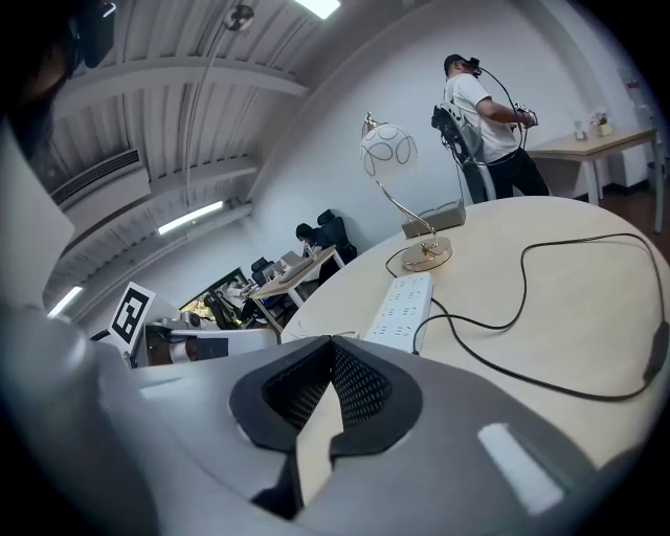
For this image, is the camera closer to the point at (440, 278) or not, when compared with the lamp near (387, 150)? Yes or no? -> no
What distance separates the point at (289, 255) from the point at (481, 292)? -> 66.6 inches
If I'm looking through this camera, how far away is the point at (289, 255)? -> 67.8 inches
